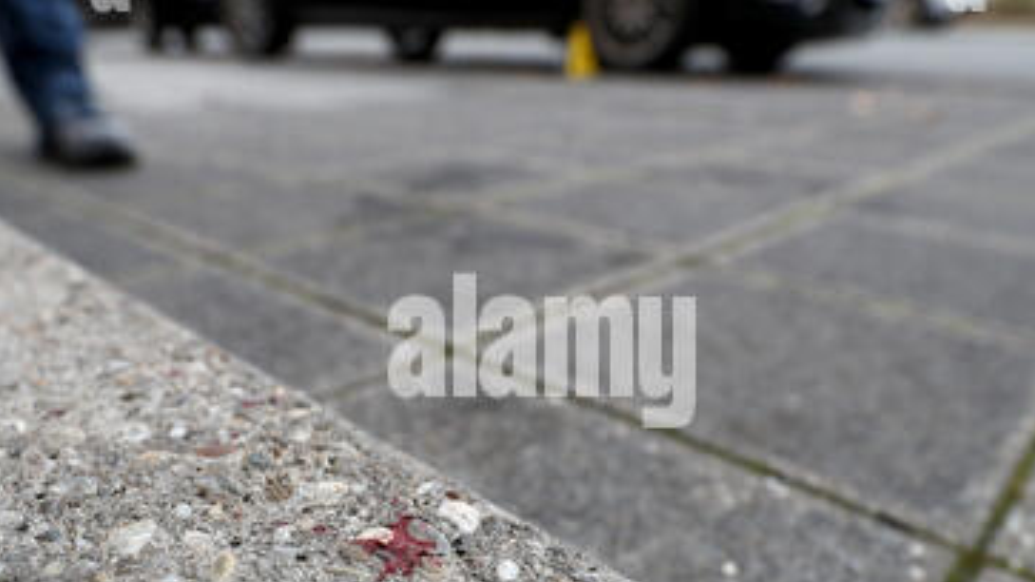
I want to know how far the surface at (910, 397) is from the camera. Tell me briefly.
Looks like 5.6 feet.
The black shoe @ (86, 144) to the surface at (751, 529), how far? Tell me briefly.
~6.8 feet
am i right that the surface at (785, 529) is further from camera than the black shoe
no
